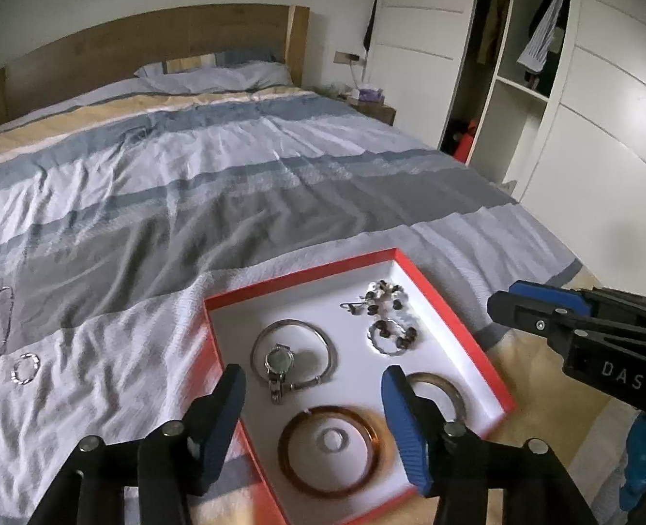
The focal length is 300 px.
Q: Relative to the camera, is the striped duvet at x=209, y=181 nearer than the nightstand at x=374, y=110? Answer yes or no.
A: yes
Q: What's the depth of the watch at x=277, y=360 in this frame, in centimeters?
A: Somewhere near 23.8 cm.
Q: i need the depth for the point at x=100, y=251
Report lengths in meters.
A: The depth is 0.302 m.
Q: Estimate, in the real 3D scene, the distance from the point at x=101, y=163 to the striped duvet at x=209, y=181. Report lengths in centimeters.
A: My estimate is 32.9 cm.
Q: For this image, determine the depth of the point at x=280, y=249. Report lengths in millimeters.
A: Approximately 340 mm.
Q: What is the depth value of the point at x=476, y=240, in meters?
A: About 0.411 m from the camera.
